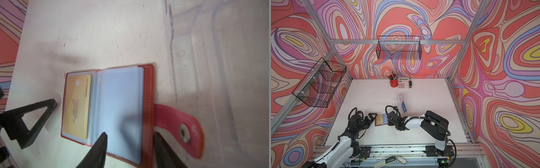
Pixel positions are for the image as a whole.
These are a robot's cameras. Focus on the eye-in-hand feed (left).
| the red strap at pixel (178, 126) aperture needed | 25 millimetres. |
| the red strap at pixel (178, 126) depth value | 88 millimetres. |
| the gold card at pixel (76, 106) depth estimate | 148 millimetres. |
